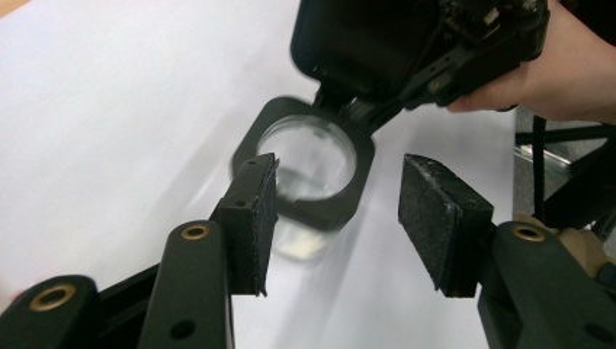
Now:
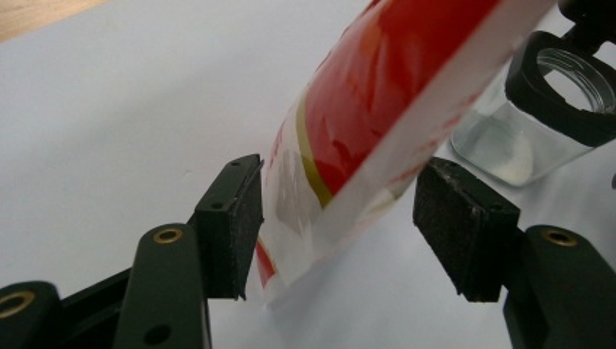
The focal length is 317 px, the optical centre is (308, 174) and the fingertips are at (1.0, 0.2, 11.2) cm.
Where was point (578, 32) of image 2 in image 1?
[324, 94]
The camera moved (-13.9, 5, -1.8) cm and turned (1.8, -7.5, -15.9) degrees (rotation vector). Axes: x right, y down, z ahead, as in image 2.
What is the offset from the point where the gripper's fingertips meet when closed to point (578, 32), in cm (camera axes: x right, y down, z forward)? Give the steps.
Same point in image 1: (324, 94)
Lens distortion: small
With the camera's turn undone = (324, 94) rotated by (-1.8, 7.5, 15.9) degrees = (386, 116)
Parallax in x = 386 - 578 = -192 px
Pixels from centre = 386 - 308 = 78 px
Depth = (focal length * move right - pixels from centre * move ahead) / parallax = (317 * (-13.9) - 78 * (-1.8)) / (-192) = (-4406.3 - (-140.4)) / (-192) = -4265.9 / (-192) = 22.2 cm
Right of the camera ~ 19.2 cm
Down from the camera ~ -10.0 cm
From the fingertips = (right, down, depth) - fingertips = (19.2, -10.0, 22.2) - (1.0, 0.2, 11.2) = (18.2, -10.2, 11.0) cm
Between the fingers? no
